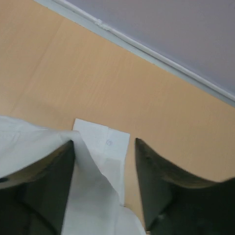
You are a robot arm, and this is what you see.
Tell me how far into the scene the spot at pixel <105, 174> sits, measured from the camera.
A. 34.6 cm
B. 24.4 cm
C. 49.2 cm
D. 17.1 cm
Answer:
A
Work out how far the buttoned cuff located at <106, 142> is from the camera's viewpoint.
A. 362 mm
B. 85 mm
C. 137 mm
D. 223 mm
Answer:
A
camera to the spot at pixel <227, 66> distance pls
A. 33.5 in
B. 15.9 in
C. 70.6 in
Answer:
B
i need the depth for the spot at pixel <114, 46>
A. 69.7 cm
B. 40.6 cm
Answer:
B
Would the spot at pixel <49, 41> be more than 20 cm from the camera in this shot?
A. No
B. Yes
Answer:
B
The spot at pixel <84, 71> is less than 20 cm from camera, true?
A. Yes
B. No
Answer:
B
